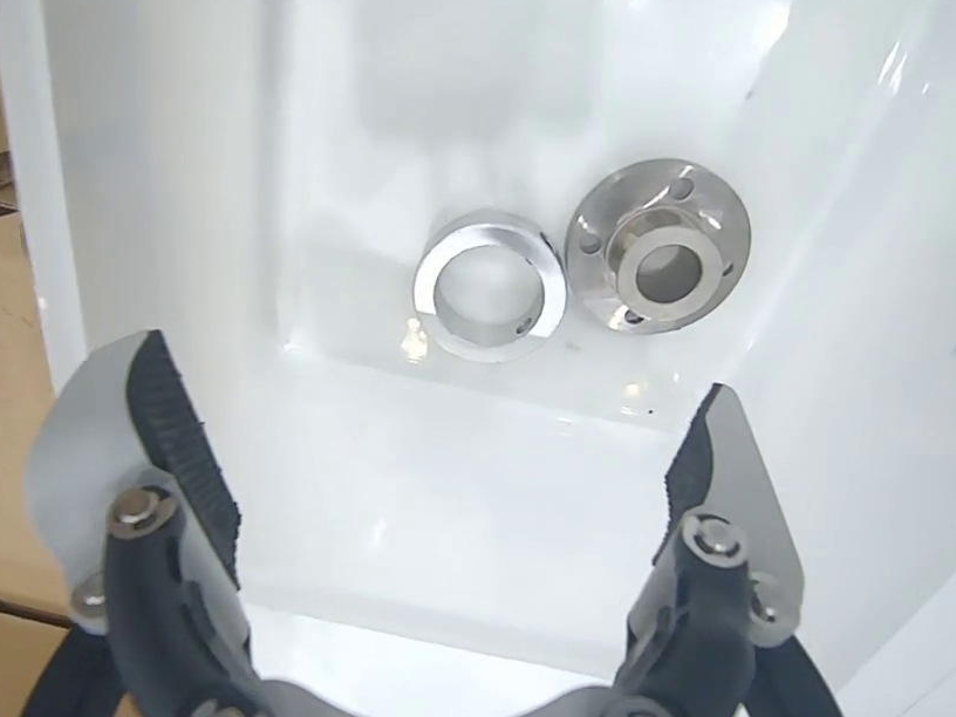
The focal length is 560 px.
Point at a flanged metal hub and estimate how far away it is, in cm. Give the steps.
Location: (659, 243)
Endpoints: (592, 309), (722, 179)
Apparent span = sqrt((722 - 592)**2 + (309 - 179)**2) = 184 px
Real span ~ 5.3 cm
Distance from the camera = focal length * real span / apparent span = 560 * 5.3 / 184 = 16.1 cm
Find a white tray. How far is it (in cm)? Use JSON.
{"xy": [455, 33], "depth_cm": 15.6}
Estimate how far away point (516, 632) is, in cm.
30.1
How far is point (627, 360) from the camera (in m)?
0.20
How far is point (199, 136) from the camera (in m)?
0.18
